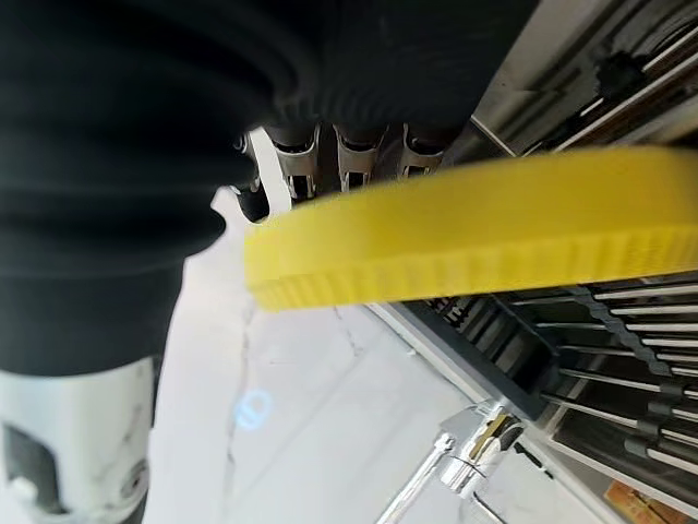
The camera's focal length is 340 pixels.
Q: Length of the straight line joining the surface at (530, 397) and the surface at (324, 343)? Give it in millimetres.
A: 257
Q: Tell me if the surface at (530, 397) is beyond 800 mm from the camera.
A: no
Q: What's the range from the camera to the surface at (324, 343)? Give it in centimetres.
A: 49.1
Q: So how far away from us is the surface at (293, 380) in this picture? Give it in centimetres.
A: 48.7
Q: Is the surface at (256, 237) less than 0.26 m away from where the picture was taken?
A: yes
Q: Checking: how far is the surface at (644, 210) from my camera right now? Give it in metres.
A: 0.088
